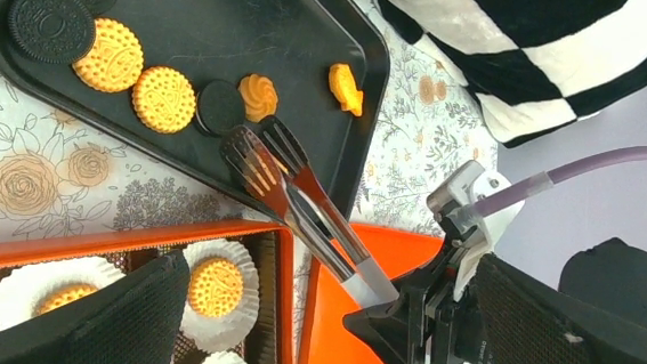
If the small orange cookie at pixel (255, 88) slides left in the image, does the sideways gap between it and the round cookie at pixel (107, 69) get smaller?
Yes

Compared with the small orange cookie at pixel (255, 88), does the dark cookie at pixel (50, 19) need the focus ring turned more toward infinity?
No

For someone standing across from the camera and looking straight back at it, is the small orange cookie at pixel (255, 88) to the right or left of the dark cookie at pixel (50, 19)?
Left

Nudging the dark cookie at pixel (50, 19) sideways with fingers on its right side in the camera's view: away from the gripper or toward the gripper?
Away from the gripper

